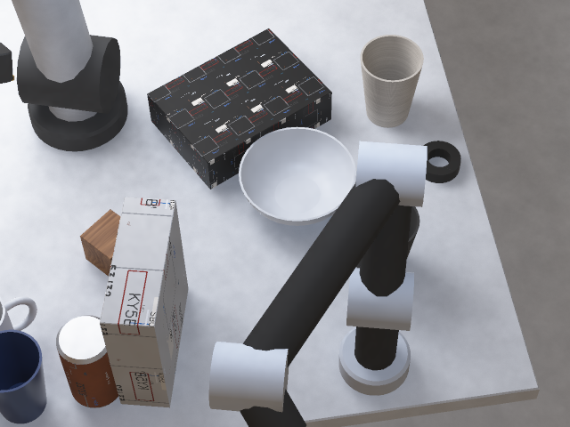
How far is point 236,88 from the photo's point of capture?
1.774 meters

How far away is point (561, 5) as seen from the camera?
276.8 cm

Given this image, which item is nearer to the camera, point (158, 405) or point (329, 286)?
point (329, 286)

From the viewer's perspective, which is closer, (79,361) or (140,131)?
(79,361)

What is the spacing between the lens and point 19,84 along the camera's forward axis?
1.715 meters

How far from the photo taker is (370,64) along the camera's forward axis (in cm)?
177.9

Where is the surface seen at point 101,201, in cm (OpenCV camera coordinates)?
(-25.3, -1.7, 174.1)

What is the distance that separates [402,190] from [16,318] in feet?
1.896

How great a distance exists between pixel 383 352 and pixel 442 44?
1.326m

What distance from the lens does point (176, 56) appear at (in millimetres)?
1893

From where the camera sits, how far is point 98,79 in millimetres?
1694

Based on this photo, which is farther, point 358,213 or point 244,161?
point 244,161

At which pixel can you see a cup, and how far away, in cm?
[16,373], 156.2 cm

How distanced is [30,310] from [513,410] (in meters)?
0.979

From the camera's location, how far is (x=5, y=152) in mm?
1792

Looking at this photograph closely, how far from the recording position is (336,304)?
1.642 m

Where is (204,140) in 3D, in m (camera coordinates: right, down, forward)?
(-0.110, -0.100, 1.722)

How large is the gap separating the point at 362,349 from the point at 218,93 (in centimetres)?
45.4
